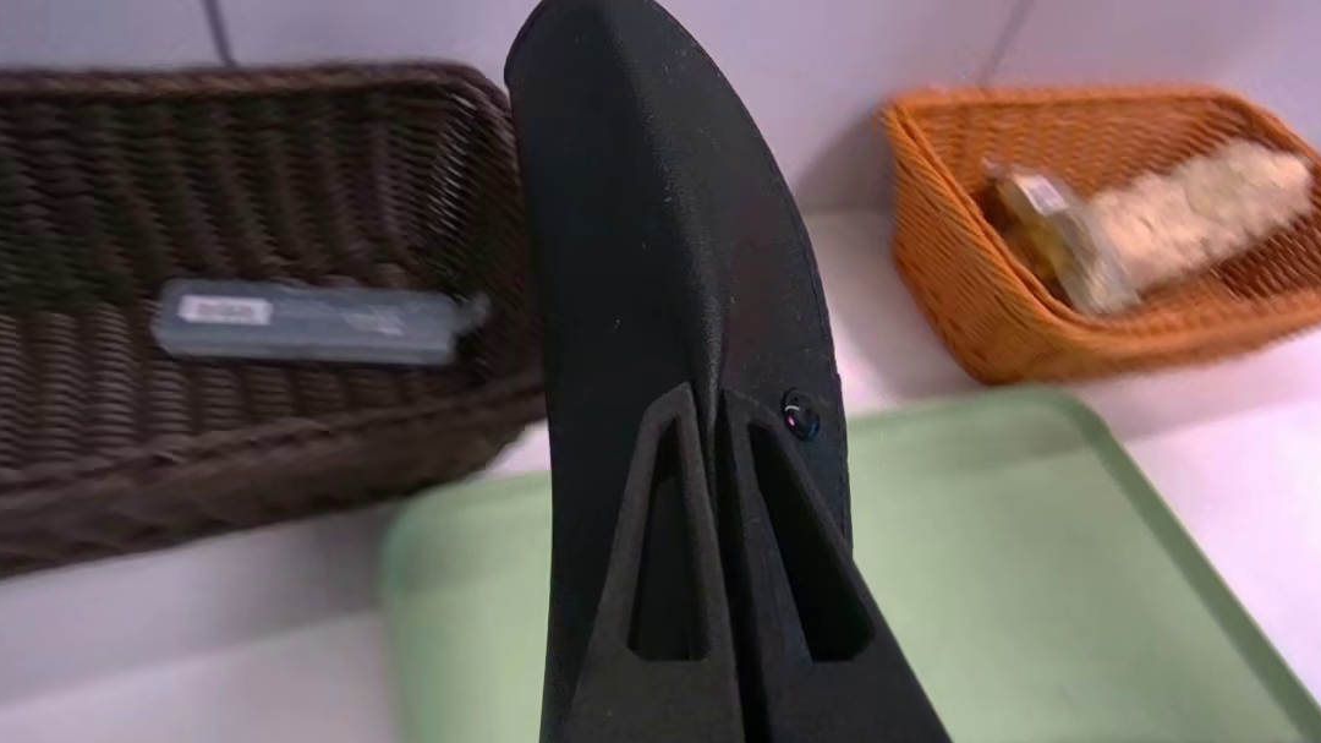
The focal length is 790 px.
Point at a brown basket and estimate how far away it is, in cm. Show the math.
Location: (105, 369)
Edge pixels: (194, 70), (202, 537)
Size in the image = √((202 - 194)² + (537 - 70)²) = 467 px
Actual size ≈ 18.7 cm
Depth = focal length × actual size / size in the image = 790 × 18.7 / 467 = 31.6 cm
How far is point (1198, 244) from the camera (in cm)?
48.9
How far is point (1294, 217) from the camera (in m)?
0.51
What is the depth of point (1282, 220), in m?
0.50
